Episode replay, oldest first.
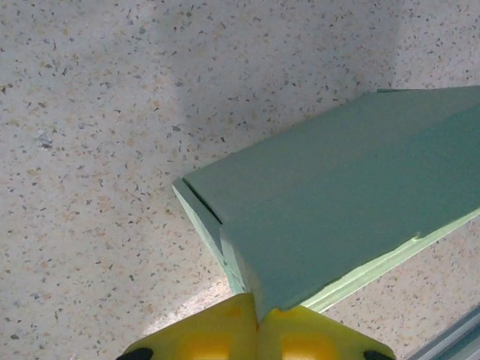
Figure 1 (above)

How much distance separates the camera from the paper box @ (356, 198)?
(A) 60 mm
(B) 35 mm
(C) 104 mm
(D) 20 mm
C
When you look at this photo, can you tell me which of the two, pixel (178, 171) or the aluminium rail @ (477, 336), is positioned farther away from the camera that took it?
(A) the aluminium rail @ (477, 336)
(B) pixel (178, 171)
A
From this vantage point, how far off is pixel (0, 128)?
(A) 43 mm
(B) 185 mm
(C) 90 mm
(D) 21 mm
B
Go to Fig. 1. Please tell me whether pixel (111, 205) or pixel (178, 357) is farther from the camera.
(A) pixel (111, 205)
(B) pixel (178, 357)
A
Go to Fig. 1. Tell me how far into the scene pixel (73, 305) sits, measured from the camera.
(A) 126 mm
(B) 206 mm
B
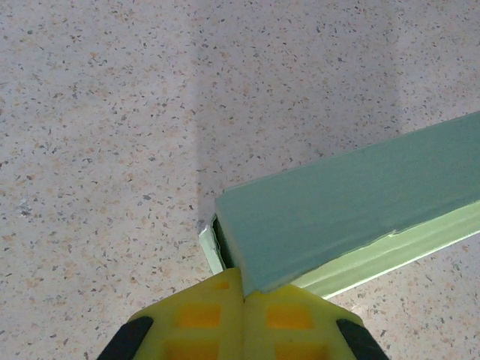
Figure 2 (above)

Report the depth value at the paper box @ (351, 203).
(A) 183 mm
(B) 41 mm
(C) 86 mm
C
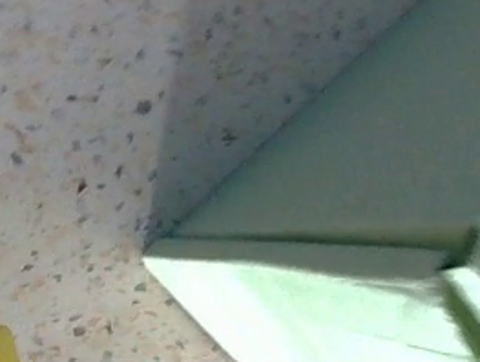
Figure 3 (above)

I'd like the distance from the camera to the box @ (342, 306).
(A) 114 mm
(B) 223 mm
A
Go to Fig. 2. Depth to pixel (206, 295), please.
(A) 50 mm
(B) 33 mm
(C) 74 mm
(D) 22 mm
C
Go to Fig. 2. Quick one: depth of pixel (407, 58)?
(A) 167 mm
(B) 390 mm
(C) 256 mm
C
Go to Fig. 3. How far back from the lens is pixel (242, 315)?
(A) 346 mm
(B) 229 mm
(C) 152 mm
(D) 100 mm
C
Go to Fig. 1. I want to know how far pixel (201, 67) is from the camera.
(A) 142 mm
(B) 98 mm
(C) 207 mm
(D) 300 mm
C
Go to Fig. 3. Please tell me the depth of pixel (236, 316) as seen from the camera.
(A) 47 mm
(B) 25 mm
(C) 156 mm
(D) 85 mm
C
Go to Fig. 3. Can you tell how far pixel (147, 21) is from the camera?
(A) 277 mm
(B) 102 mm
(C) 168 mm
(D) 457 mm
C
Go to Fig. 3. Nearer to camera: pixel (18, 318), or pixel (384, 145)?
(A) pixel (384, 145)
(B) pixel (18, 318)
A
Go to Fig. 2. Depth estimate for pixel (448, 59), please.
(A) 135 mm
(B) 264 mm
B
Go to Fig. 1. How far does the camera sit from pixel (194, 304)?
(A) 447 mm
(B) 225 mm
B
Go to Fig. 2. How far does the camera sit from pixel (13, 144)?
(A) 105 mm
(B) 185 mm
B
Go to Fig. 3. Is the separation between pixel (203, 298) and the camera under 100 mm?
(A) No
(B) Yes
A
